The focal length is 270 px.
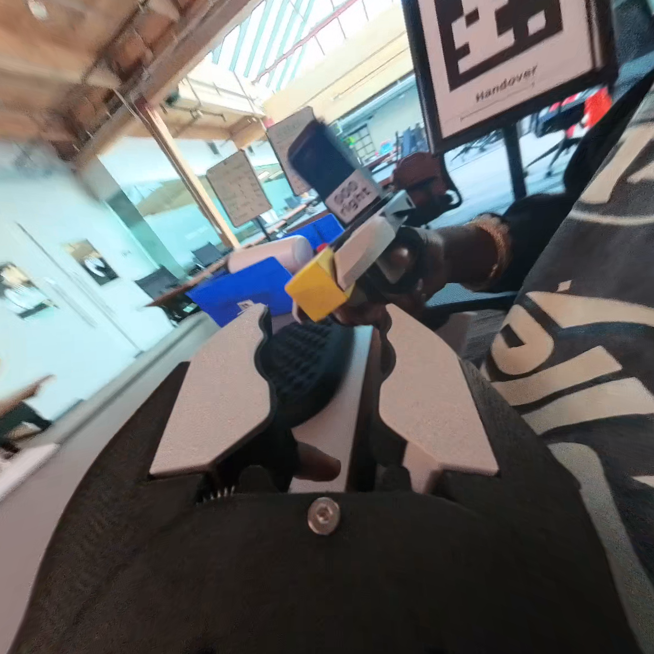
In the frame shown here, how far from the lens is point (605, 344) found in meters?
0.11

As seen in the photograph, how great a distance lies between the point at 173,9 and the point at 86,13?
0.89 meters

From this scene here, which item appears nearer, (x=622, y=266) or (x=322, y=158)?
(x=622, y=266)

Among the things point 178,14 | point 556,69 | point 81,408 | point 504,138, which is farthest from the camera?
point 178,14

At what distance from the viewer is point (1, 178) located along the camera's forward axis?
12.457 ft

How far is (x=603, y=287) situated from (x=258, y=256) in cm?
53.7

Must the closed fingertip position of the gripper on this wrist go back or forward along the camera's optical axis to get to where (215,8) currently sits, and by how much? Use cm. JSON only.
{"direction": "forward", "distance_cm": 303.4}

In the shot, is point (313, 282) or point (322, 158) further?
point (322, 158)

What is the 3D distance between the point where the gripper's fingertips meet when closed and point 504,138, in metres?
0.60

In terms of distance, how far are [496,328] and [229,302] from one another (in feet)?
2.19

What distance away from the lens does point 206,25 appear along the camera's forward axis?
3273 millimetres

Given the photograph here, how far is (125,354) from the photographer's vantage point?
459.1cm

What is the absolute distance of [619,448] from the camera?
0.08 metres

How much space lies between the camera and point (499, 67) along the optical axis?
0.43m

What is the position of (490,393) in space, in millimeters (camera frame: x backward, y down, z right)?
(-78, 19, 47)

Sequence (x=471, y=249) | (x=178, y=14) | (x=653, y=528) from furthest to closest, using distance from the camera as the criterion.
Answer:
(x=178, y=14) > (x=471, y=249) > (x=653, y=528)

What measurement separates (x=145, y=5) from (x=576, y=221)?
170.29 inches

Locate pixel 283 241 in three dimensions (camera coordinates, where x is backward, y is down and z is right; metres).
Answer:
(-0.548, -0.171, -0.087)

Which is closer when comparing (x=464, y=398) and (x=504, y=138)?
(x=464, y=398)

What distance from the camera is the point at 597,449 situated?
0.09 metres

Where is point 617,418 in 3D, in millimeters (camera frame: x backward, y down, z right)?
(-88, 30, 93)

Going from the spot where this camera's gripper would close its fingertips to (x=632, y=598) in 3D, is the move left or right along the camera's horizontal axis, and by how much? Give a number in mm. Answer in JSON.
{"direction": "right", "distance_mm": 67}

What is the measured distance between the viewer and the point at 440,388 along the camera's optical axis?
8.0 cm

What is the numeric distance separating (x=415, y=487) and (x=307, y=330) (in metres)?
0.28

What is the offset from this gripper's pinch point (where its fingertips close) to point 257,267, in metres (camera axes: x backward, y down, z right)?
(-0.294, -0.085, -0.110)

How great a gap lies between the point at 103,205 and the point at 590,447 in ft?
22.29

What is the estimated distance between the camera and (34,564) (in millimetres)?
242
